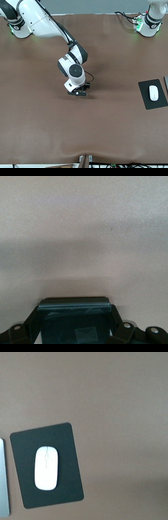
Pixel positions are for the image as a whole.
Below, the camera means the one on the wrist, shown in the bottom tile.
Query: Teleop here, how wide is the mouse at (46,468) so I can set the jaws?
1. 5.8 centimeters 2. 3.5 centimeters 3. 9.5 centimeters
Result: 1.
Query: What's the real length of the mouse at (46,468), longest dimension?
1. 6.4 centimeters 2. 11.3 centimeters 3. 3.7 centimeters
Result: 2.
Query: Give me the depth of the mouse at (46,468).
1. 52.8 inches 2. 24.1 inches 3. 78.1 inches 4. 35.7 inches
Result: 2.
